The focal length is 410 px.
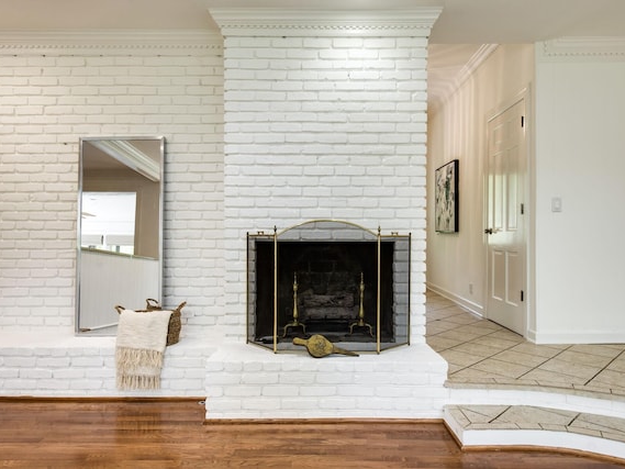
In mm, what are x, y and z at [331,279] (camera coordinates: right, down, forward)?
(130, 308, 2782)

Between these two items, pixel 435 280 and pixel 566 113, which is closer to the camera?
pixel 566 113

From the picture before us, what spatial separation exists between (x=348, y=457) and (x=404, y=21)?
2.66 meters

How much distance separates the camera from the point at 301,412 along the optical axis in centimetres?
243

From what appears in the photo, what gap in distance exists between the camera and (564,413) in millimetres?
2192

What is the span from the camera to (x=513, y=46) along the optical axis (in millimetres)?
3463

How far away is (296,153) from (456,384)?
1.78 metres

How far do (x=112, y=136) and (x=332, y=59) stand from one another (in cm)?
172

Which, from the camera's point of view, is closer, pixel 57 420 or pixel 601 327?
pixel 57 420

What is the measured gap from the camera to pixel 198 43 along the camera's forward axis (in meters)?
3.10

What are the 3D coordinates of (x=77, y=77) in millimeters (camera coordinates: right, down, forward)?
(-1768, -1183, 3144)

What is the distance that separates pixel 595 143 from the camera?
3.10 metres

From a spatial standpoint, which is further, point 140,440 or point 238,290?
point 238,290

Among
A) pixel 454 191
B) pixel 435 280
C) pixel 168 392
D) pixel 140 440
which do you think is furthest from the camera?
pixel 435 280

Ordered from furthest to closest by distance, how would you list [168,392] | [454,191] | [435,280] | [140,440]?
[435,280], [454,191], [168,392], [140,440]

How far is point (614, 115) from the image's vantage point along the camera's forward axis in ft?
10.1

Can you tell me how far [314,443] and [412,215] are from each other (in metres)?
1.51

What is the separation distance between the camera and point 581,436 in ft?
6.57

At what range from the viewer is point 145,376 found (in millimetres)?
2706

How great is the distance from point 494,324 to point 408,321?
5.14ft

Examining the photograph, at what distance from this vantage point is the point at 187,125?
310 centimetres

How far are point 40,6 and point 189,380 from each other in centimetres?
266

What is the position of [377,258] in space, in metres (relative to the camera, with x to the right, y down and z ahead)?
(0.44, 0.16, 2.71)
